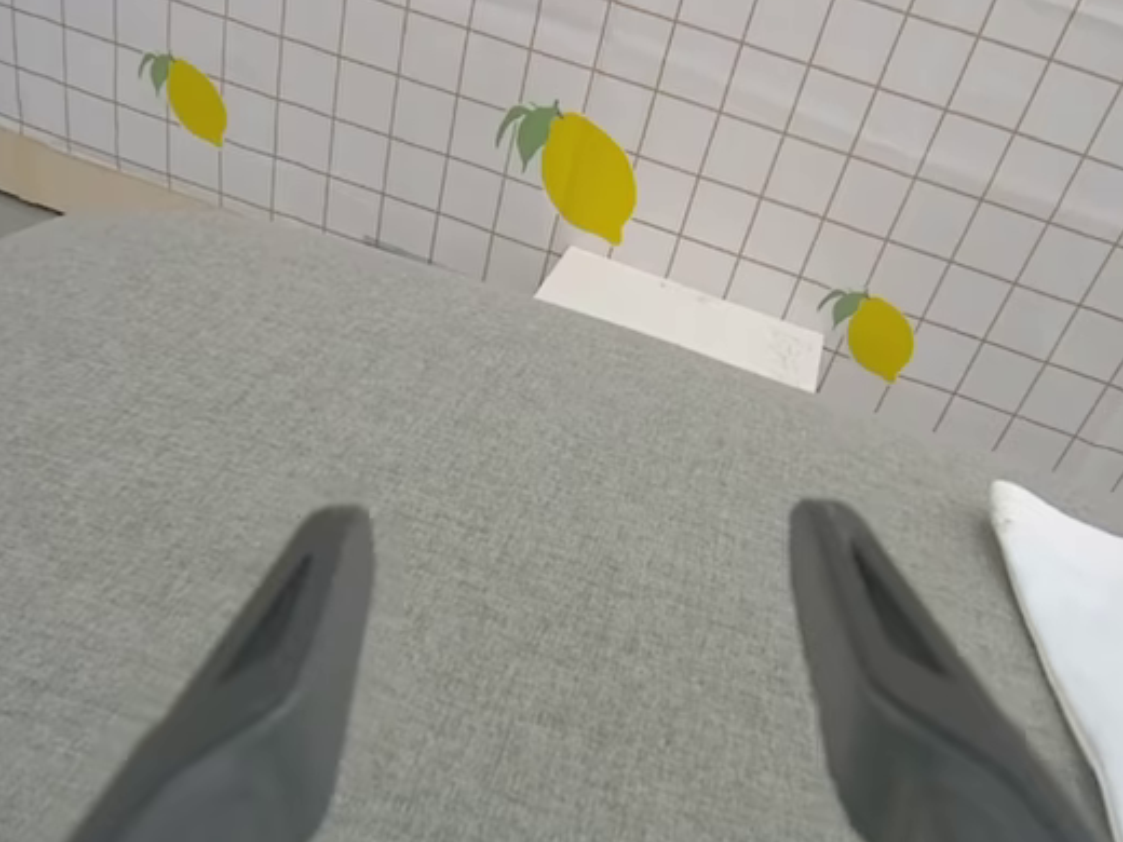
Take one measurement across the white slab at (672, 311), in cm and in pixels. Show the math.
Real span ≈ 21.1 cm
Edges: (551, 270), (819, 362)
Span in the image = √((819 − 551)² + (362 − 270)²) = 283 px
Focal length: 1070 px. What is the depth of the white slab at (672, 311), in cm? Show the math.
Depth = focal length × real span / span in the image = 1070 × 21.1 / 283 = 79.8 cm
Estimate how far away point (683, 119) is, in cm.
76.1
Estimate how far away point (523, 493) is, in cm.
25.6
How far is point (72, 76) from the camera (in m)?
0.882
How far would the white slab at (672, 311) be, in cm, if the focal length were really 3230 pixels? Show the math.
Depth = focal length × real span / span in the image = 3230 × 21.1 / 283 = 240.8 cm
